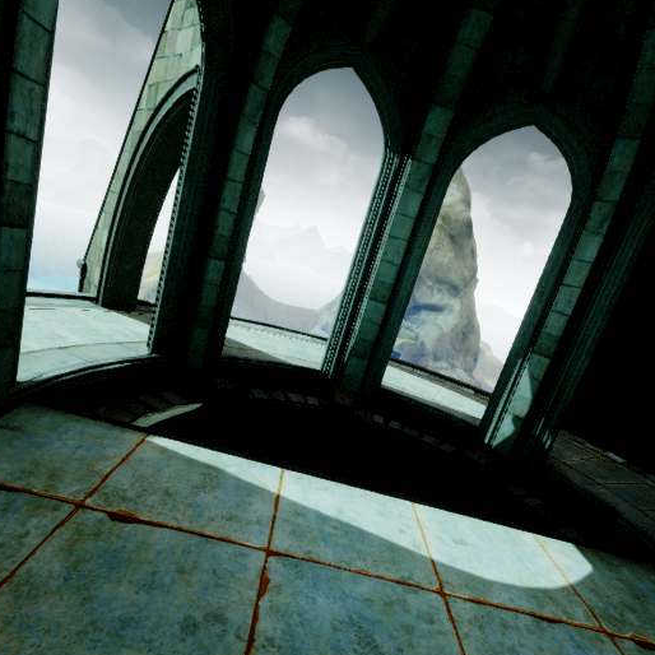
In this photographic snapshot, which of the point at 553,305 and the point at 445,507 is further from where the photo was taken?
the point at 553,305

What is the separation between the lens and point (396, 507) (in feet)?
15.2

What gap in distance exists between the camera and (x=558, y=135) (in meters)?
7.23

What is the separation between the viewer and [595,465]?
8.10 meters

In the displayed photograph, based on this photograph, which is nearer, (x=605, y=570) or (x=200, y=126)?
(x=605, y=570)

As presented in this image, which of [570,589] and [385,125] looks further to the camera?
[385,125]

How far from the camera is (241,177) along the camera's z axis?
263 inches

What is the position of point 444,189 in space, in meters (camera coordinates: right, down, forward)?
(2.23, -2.61, 8.00)

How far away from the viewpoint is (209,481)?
4.12m

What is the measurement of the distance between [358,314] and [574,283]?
12.5 feet

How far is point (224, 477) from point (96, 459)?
4.14ft

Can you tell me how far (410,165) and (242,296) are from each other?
6782 centimetres

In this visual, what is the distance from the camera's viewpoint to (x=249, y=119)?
6410 mm

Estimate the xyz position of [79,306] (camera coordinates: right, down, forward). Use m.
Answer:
(-5.16, -0.41, 8.58)

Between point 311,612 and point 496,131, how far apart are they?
8.01 m

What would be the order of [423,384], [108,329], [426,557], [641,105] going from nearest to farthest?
[426,557] → [641,105] → [108,329] → [423,384]

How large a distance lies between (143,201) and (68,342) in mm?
3381

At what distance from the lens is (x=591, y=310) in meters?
6.78

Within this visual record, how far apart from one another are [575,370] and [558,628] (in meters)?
4.53

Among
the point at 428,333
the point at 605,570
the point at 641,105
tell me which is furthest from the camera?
the point at 428,333

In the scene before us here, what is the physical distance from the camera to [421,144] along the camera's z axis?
24.4ft

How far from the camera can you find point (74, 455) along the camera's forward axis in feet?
12.9

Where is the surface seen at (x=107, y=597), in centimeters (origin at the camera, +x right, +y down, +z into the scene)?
(-146, 180, 259)
